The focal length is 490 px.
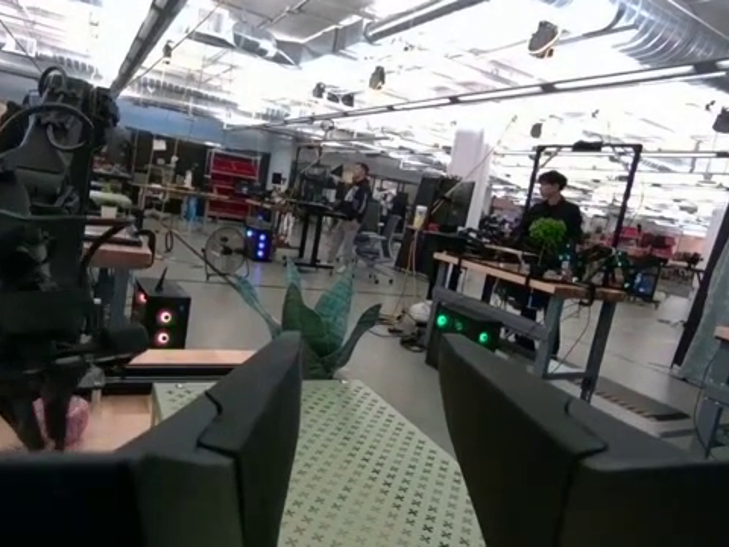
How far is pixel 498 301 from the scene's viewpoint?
4.053m

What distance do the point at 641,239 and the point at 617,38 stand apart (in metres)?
1.844

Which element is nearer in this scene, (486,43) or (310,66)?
(486,43)

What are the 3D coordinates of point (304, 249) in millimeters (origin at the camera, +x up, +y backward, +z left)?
(272, -5654, 698)

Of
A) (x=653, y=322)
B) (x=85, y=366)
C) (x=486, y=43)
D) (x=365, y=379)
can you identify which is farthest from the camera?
(x=653, y=322)

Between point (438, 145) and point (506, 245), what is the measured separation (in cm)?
205.9

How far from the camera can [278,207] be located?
5436 millimetres

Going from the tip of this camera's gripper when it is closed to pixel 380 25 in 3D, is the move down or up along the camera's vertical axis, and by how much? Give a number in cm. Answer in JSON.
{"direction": "up", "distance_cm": 213.7}

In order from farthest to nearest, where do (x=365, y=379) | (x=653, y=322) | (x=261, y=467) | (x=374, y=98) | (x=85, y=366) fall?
1. (x=374, y=98)
2. (x=653, y=322)
3. (x=365, y=379)
4. (x=85, y=366)
5. (x=261, y=467)

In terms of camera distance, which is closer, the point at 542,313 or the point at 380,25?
the point at 542,313

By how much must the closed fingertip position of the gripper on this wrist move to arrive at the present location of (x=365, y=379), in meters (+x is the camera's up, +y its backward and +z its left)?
(-0.680, -3.165, 0.003)

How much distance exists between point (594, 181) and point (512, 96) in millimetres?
1338

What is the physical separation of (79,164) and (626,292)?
3.475m

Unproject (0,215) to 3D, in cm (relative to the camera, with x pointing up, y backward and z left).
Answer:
(4.5, -35.4, 27.7)

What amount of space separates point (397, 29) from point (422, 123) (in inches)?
55.35

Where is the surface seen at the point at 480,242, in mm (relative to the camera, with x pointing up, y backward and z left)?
(246, -3947, -907)

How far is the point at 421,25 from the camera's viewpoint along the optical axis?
4255 mm

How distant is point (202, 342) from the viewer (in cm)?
313.0

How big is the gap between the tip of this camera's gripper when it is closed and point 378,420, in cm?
34.8

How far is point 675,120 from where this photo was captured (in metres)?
4.796

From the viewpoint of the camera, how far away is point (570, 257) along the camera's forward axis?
10.859 feet

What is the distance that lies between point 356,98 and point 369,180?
3.003 feet

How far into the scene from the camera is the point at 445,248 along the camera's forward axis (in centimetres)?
414.9

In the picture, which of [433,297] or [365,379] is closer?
[365,379]

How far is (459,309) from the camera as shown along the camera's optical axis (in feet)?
11.944

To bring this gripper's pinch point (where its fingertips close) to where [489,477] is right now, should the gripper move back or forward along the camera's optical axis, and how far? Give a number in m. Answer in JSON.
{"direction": "back", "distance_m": 0.027}

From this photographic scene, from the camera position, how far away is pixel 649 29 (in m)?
3.448
